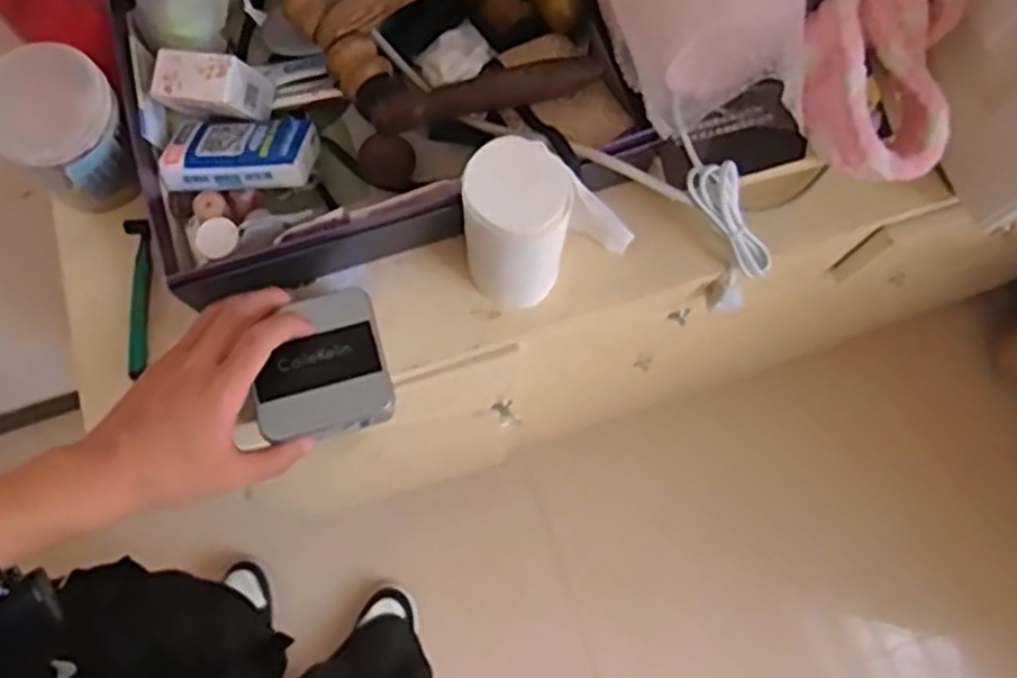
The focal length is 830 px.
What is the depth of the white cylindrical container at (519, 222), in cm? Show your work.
Opposite edges: (519, 136), (519, 309)
Actual size ≈ 11.1 cm
Size in the image = 309 - 136 = 173 px
Depth = focal length × actual size / size in the image = 830 × 11.1 / 173 = 53.3 cm
